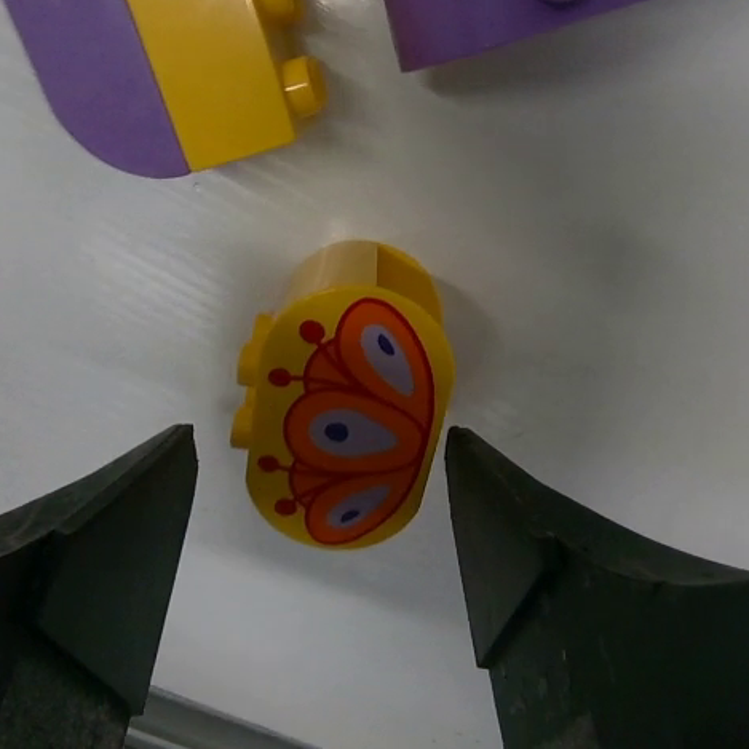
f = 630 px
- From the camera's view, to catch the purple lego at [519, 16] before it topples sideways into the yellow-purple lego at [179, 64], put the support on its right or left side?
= left
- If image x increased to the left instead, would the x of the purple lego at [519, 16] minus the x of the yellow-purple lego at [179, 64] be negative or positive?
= negative
